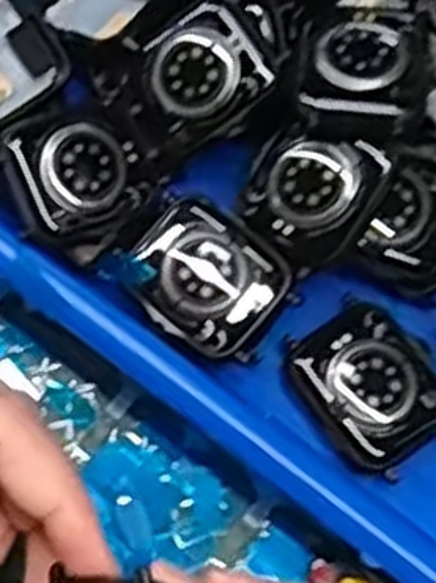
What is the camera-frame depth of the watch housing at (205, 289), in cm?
29.2
